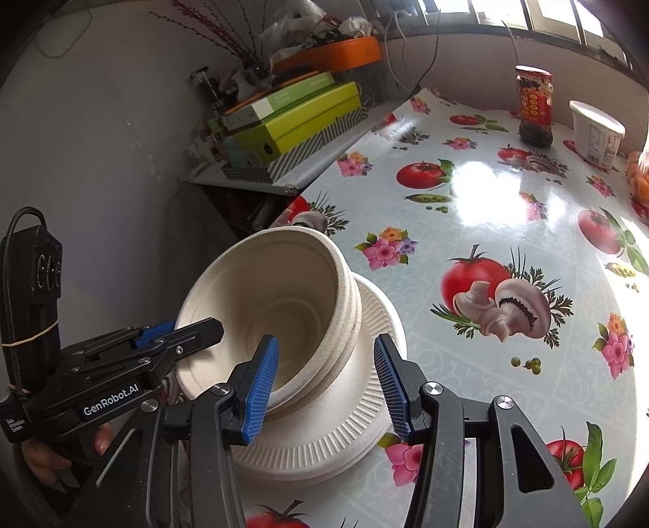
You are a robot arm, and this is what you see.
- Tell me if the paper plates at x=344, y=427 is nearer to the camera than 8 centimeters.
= No.
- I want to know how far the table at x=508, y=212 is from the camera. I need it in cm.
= 20.5
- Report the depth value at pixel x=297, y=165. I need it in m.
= 0.454
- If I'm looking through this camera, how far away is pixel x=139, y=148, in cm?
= 66.1
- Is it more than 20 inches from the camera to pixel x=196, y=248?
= Yes.
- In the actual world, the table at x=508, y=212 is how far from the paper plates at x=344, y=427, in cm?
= 25.2
